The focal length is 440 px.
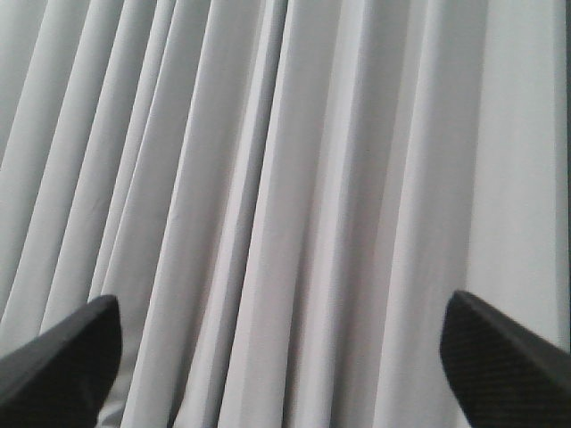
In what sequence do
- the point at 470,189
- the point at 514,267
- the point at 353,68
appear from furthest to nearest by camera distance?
the point at 353,68, the point at 470,189, the point at 514,267

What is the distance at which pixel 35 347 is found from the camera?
3.39 inches

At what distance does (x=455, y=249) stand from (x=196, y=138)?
464 mm

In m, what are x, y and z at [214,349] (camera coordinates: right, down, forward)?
(-0.118, 0.228, 0.693)

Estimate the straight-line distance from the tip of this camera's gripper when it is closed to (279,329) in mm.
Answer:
584

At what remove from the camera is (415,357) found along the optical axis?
0.607m

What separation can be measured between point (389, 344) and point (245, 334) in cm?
21.7

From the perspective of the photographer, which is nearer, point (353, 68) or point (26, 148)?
point (353, 68)

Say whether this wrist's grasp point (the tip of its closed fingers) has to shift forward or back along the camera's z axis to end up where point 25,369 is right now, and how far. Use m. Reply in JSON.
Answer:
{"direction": "back", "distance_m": 0.039}

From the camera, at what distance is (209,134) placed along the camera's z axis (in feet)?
2.584

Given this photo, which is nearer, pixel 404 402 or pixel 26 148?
pixel 404 402

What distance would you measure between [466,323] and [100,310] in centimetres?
8.6

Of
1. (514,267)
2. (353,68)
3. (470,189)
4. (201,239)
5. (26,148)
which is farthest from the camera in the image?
(26,148)

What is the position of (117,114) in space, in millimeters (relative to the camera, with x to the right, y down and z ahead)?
(-335, -176, 858)

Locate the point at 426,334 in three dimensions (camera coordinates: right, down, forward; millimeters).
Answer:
(191, 182, 613)

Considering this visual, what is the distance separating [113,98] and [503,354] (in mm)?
889

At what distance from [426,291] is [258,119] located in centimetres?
38.4

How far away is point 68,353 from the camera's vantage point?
8.8 cm

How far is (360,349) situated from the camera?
25.91 inches

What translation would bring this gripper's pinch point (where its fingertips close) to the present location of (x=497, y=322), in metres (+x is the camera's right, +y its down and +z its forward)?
(0.045, -0.006, -0.021)

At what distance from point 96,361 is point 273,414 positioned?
62.4 cm

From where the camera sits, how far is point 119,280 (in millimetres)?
779

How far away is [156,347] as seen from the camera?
719 mm

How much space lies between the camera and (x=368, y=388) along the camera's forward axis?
63.7 cm

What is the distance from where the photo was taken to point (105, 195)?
0.850 meters

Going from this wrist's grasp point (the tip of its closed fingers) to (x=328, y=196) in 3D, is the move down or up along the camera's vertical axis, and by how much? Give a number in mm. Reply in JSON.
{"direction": "up", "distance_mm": 45}
